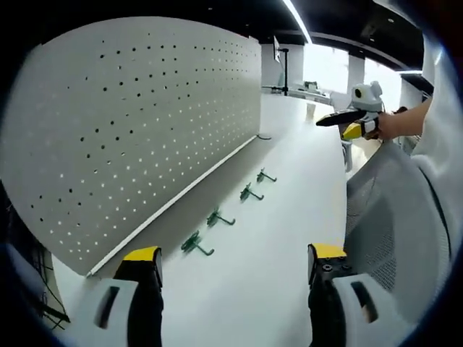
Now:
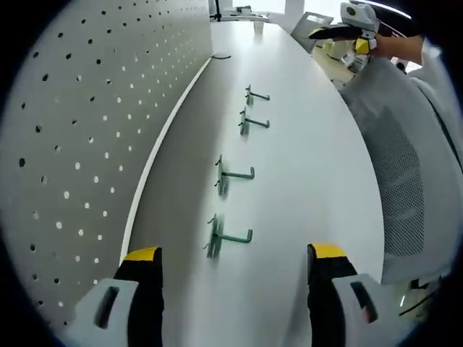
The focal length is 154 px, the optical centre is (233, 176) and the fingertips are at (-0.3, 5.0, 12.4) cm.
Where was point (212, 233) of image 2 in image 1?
[192, 239]
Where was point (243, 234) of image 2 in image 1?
[207, 249]
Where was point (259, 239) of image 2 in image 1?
[216, 257]
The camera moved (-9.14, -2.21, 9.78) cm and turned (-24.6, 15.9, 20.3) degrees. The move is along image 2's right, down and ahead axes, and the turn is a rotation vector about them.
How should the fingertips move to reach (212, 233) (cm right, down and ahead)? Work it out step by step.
In image 1: (192, 239)
Lens distortion: small
With the camera's turn undone = (192, 239) rotated by (24.6, -15.9, -20.3) degrees = (162, 191)
Parallax in x = 162 − 212 = -50 px
Pixels from centre = 162 − 233 = -71 px
Depth = (focal length × move right − pixels from centre × move ahead) ÷ parallax = (154 × (-9.14) − (-71) × 9.78) ÷ (-50) = (-1407.56 − (-694.38)) ÷ (-50) = -713.18 ÷ (-50) = 14.3 cm
Right of the camera ≈ -2.0 cm
Down from the camera ≈ 5.6 cm
From the fingertips = (right, down, depth) − fingertips = (-2.0, 5.6, 14.3) − (-0.3, 5.0, 12.4) = (-1.7, 0.6, 1.9) cm
Between the fingers? no
